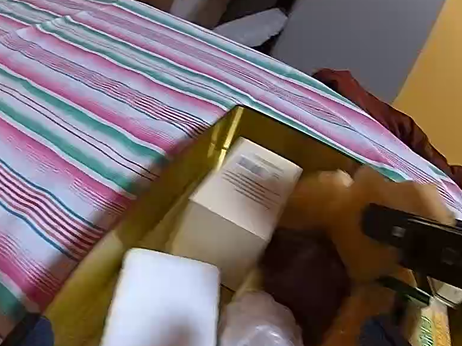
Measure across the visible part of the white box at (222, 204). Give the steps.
Actual size ≈ 5.1 cm
Edge pixels: (196, 189), (272, 232)
Size in the image = √((272 − 196)² + (232 − 189)²) = 87 px
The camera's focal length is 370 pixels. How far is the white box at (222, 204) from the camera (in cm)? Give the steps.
Distance from the camera = focal length × actual size ÷ size in the image = 370 × 5.1 ÷ 87 = 21.7 cm
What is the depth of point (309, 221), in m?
0.245
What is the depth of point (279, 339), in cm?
17.4
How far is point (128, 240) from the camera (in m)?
0.214
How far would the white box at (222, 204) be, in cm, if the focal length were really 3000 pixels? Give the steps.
Distance from the camera = focal length × actual size ÷ size in the image = 3000 × 5.1 ÷ 87 = 175.9 cm
